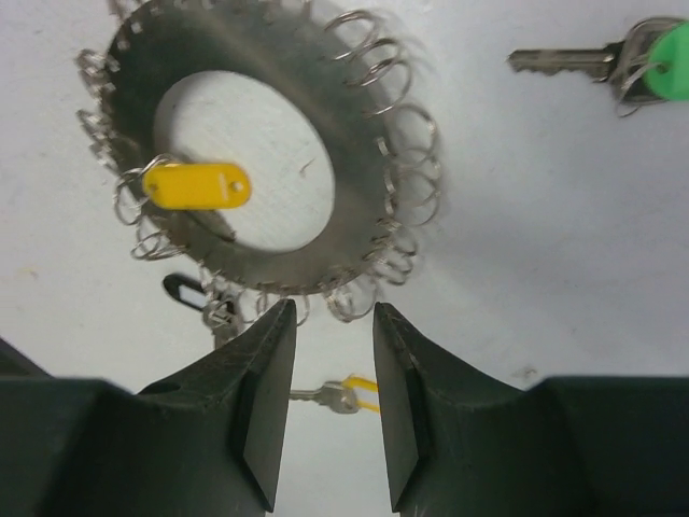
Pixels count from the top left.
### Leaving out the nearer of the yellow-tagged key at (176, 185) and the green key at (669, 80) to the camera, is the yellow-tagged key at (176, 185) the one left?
Yes

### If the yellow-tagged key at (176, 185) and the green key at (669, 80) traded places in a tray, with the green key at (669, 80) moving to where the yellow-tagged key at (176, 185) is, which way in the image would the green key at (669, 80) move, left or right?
Left

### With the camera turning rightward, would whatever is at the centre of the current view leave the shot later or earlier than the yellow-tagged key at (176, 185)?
Later

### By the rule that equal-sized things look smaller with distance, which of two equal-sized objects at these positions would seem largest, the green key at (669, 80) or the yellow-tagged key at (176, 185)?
The green key

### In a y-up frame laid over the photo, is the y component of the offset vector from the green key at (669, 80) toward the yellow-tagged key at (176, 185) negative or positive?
Negative

